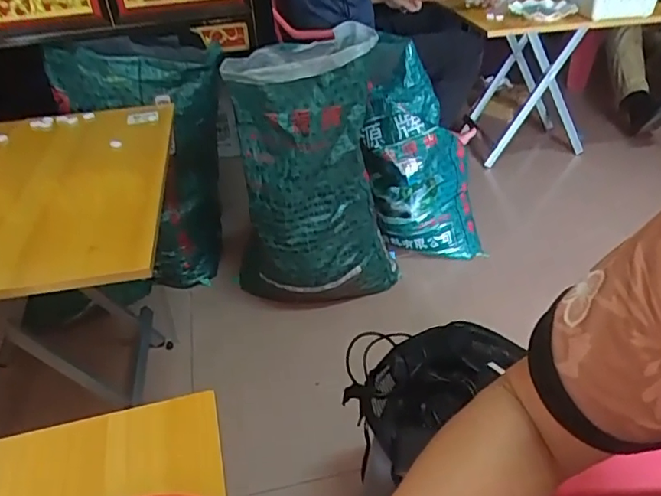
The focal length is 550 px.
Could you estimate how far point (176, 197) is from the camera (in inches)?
50.40

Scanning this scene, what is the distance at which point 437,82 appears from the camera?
1.408 meters

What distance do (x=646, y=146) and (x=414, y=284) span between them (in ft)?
3.005

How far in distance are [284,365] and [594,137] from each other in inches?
44.85

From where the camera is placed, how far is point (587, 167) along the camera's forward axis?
5.380 ft

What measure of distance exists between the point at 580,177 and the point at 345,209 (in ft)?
2.769

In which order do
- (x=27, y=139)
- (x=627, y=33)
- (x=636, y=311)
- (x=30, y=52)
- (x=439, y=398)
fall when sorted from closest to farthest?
(x=636, y=311) → (x=439, y=398) → (x=27, y=139) → (x=30, y=52) → (x=627, y=33)

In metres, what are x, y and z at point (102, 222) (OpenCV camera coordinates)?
(-0.495, -0.056, 1.199)

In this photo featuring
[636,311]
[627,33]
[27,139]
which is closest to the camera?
[636,311]

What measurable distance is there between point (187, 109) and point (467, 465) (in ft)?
3.302

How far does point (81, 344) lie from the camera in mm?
1139

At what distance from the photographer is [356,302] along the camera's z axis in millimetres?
1297

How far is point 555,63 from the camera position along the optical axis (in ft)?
4.848

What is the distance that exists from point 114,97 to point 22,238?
33.4 cm

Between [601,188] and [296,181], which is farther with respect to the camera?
[601,188]

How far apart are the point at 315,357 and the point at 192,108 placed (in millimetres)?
587

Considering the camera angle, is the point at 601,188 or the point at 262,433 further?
the point at 601,188

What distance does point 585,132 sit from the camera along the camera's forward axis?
1.618 m

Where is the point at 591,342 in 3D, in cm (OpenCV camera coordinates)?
(14.2, 5.1, 30.0)

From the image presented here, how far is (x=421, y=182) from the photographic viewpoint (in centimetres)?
126.5

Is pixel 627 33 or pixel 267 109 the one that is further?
pixel 627 33

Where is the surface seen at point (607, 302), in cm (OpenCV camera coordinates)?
(14.7, 2.9, 29.3)

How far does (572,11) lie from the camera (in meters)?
1.343
